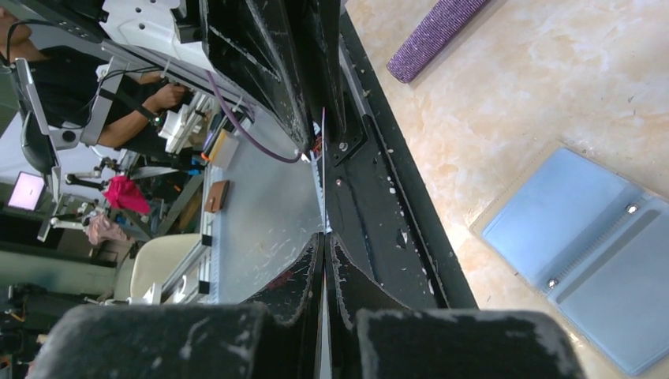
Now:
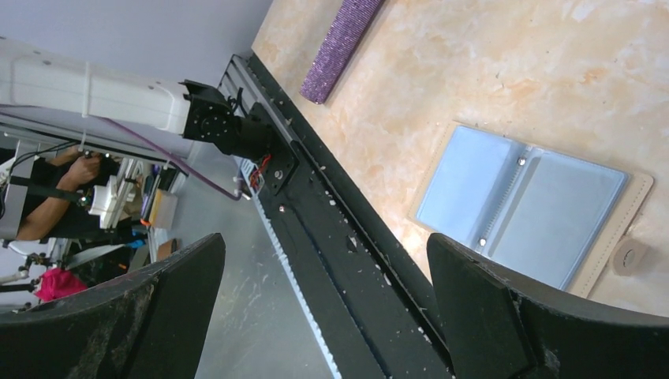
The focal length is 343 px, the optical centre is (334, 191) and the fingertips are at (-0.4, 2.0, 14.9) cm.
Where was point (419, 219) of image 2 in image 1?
[484, 237]
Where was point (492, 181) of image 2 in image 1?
[586, 221]
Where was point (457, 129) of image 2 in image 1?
[558, 150]
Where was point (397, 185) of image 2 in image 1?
[468, 193]
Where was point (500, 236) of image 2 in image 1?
[577, 285]
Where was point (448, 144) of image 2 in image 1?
[542, 165]
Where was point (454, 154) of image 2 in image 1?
[547, 178]
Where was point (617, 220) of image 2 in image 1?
out of view
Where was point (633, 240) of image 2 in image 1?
out of view
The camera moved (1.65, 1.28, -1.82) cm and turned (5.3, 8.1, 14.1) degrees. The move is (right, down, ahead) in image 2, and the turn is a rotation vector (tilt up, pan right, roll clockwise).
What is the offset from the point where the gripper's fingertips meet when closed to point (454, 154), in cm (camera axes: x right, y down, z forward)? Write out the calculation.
Same point in image 1: (547, 178)
Lens distortion: small, but the shift is too small to rely on once the turn is undone
Depth by eye: about 30.7 cm
Right of the camera = (x - centre x) * depth / focal length = (454 - 334) * 30.7 / 343 = 10.7 cm
Down from the camera = (y - centre y) * depth / focal length = (154 - 191) * 30.7 / 343 = -3.3 cm
Offset = (right, down, depth) - fingertips = (10.7, -3.3, 30.7) - (-0.4, 2.0, 14.9) = (11.1, -5.3, 15.8) cm
Between the fingers? no
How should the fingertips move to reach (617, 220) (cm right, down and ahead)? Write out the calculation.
Same point in image 1: out of view, so can't triangulate
Depth by eye: about 22.3 cm
Right of the camera: about 18.7 cm
Down from the camera: about 1.9 cm
Offset = (right, down, depth) - fingertips = (18.7, 1.9, 22.3) - (-0.4, 2.0, 14.9) = (19.1, -0.1, 7.4) cm
Between the fingers? no
